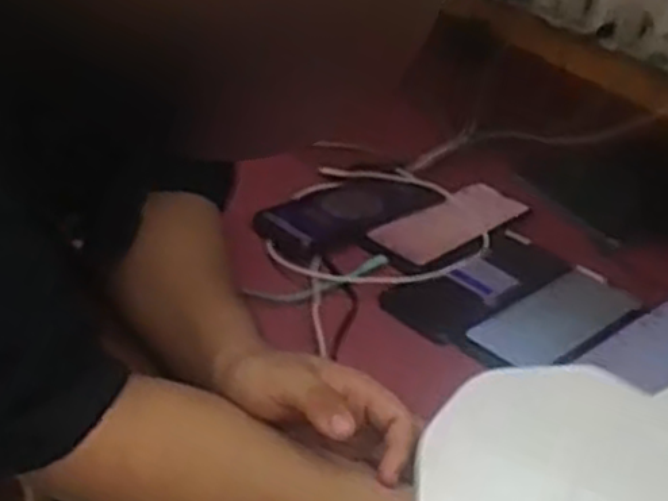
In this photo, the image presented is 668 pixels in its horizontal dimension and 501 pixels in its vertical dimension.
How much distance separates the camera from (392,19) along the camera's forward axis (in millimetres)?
813

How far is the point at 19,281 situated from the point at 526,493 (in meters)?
0.598

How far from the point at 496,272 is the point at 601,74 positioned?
1.112ft

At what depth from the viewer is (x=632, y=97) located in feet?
3.312

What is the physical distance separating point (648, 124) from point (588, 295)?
28.5 centimetres

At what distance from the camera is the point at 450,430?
0.332 metres

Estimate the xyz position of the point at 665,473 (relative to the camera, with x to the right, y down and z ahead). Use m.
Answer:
(0.101, 0.068, 0.294)

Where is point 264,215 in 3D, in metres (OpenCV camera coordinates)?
(-0.061, -0.031, 0.873)

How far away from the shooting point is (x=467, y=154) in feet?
3.144

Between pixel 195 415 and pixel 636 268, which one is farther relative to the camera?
pixel 636 268

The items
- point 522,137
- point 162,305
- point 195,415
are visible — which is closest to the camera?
point 195,415

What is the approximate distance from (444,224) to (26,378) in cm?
38.8

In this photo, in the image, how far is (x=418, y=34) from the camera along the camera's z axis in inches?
33.61

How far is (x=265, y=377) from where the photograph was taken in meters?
0.573

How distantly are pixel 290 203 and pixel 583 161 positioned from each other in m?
0.323

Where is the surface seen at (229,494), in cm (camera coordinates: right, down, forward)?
(-5.8, 13.6, 54.5)

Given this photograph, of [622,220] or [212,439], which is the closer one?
[212,439]

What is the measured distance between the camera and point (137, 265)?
70.4 cm

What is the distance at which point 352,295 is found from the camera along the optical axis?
2.610 ft

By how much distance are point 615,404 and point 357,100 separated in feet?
1.929

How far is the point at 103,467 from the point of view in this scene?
0.531 metres

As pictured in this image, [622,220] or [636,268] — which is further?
[622,220]

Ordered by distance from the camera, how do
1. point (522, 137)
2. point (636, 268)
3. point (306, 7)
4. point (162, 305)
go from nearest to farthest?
1. point (162, 305)
2. point (306, 7)
3. point (636, 268)
4. point (522, 137)
